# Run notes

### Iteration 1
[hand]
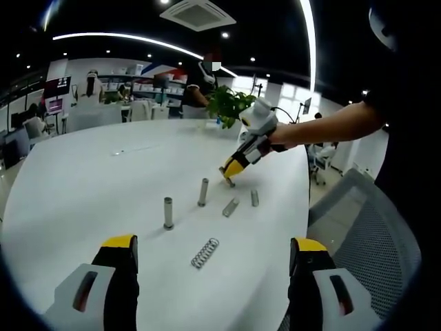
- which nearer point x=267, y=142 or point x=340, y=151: point x=267, y=142
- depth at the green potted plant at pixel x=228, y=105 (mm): 809
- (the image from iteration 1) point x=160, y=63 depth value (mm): 3722

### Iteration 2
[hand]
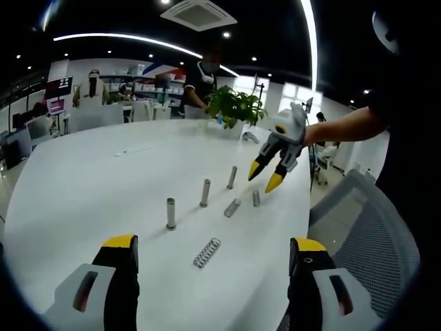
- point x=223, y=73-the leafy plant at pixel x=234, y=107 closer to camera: leafy plant at pixel x=234, y=107
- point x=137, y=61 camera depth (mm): 3096
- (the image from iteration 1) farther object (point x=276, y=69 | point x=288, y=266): point x=276, y=69
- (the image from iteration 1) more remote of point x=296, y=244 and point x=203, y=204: point x=203, y=204
